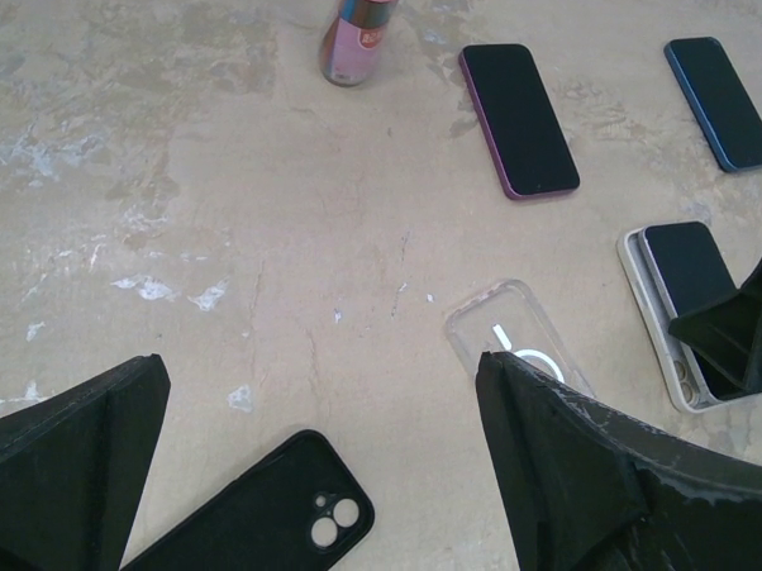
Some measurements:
(1) Which is closer to the end-of-arm tool, the phone at pixel (513,108) or the small pink bottle?
Solution: The small pink bottle.
